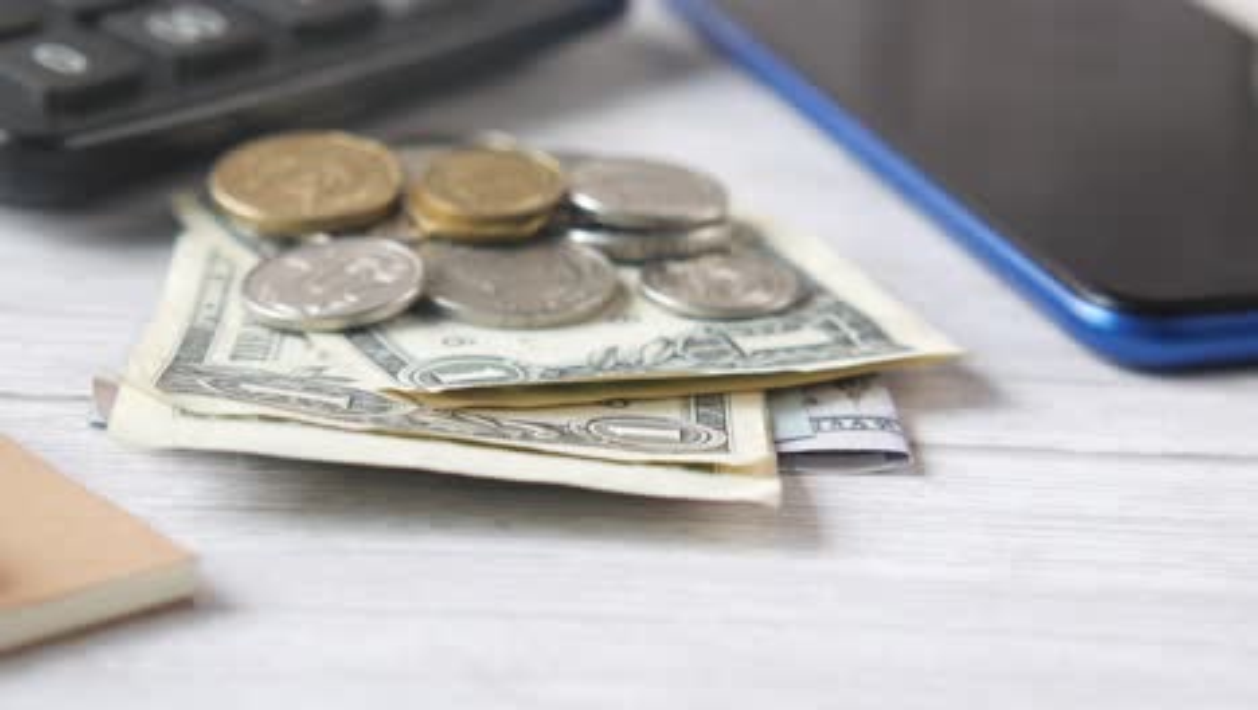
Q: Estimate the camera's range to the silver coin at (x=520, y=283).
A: 357 mm
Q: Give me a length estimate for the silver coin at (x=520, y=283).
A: 24 mm
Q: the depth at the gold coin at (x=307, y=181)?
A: 378 mm
